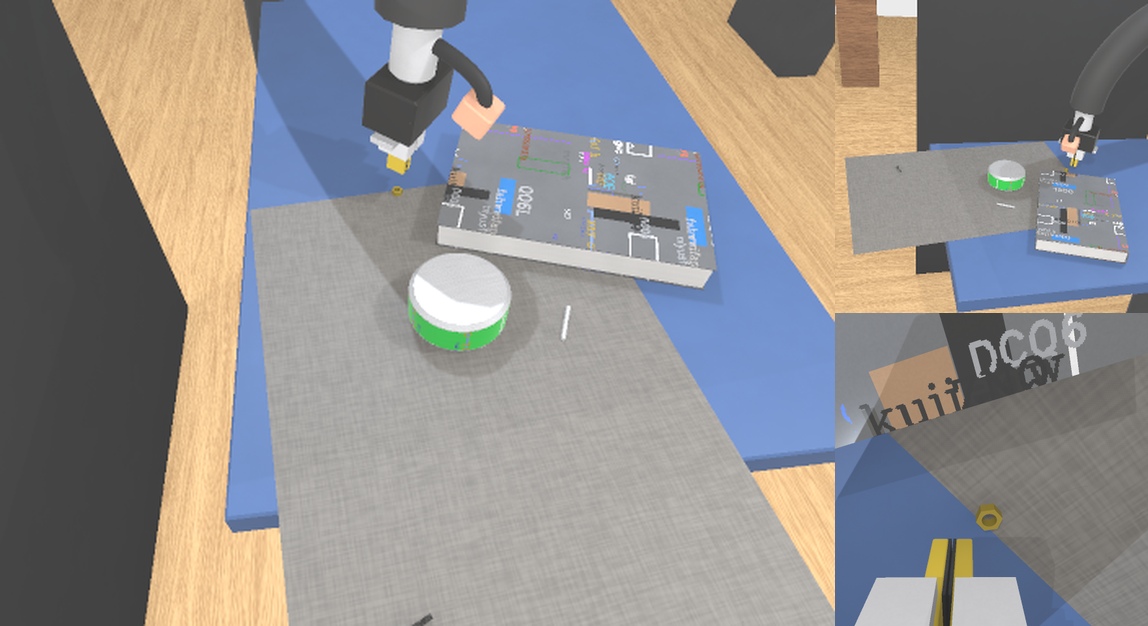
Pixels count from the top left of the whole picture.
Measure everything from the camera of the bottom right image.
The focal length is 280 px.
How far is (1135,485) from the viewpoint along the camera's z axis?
12.1 cm

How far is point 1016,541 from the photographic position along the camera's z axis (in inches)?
5.02

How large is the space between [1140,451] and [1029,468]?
4.3 centimetres

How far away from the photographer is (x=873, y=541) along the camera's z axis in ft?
0.398

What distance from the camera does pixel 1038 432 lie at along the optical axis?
10.7 cm

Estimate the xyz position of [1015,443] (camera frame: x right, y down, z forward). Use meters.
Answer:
(0.009, -0.010, 0.108)

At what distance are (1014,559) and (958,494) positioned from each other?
0.144ft

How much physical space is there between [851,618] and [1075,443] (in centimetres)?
14.1

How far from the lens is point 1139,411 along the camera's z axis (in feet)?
0.352

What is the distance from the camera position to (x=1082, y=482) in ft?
0.386

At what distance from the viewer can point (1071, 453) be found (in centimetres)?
11.2

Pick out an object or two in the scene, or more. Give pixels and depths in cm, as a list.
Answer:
- nut (991, 522): 11.9 cm

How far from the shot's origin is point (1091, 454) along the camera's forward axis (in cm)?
11.3

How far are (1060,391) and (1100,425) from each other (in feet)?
0.069

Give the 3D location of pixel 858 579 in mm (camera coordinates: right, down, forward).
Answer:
(-64, 53, 130)
